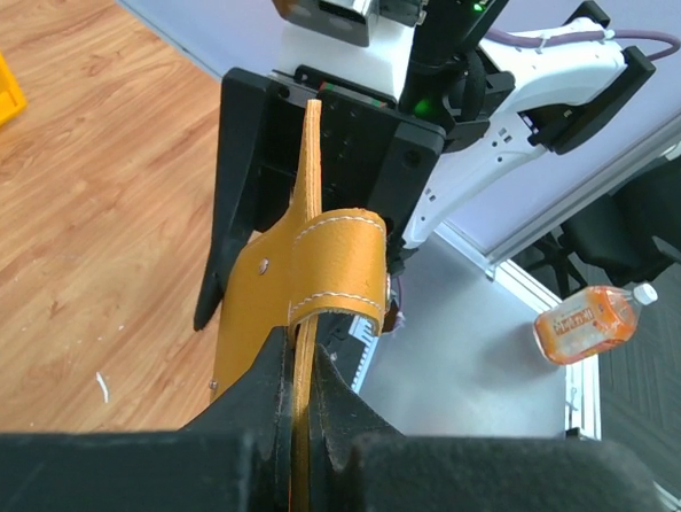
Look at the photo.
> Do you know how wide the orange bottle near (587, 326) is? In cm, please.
Measured across, the orange bottle near (587, 326) comes to 10.5 cm.
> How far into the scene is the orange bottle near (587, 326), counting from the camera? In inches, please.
Looking through the camera, the orange bottle near (587, 326) is about 32.8 in away.
